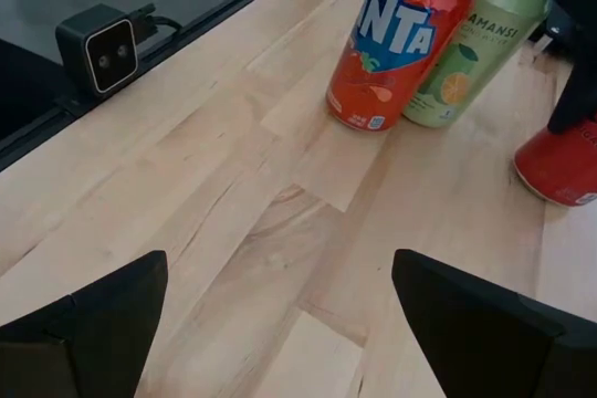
Input: What's the vertical misalignment between the gripper heading and the green can located at [502, 21], seen in the wrist cam?
A. up 84 mm
B. down 84 mm
Output: A
Input: Sideways move to line up with the red cola can located at [561, 159], please.
A. left 229 mm
B. right 229 mm
Output: B
Input: Moving forward 300 mm along where it's aimed, does the hand stay short of the green can located at [502, 21]?
A. No
B. Yes
Output: A
Input: What distance along the pointing axis separates the jaws from the red cola can located at [561, 159]?
A. 172 mm
B. 122 mm
Output: A
